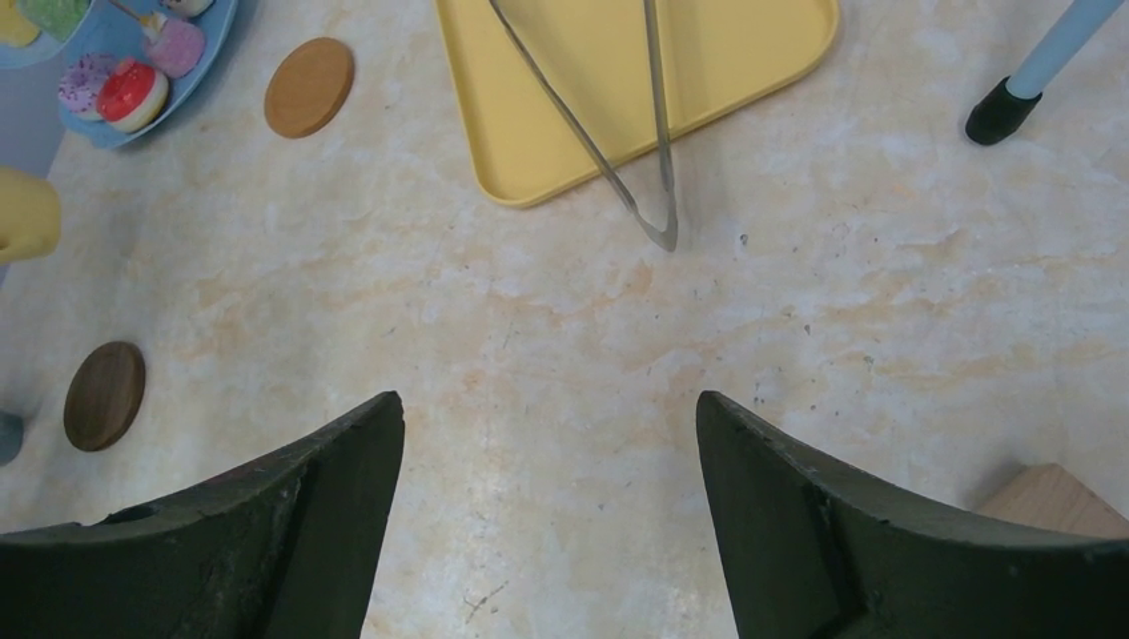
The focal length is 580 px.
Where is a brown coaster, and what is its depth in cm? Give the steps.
Pixel: (107, 385)
Edges: (78, 448), (131, 343)
Apparent size = sqrt((131 - 78)^2 + (448 - 343)^2) = 118 px
Actual size ≈ 9.2 cm
Distance = focal length * actual size / apparent size = 580 * 9.2 / 118 = 45.2 cm
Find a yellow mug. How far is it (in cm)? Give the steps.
Pixel: (29, 199)
Edges: (30, 176), (30, 257)
Apparent size = 257 - 176 = 81 px
Actual size ≈ 6.0 cm
Distance = focal length * actual size / apparent size = 580 * 6.0 / 81 = 43.0 cm
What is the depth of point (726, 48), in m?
0.327
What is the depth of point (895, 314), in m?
0.259
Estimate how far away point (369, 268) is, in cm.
39.2
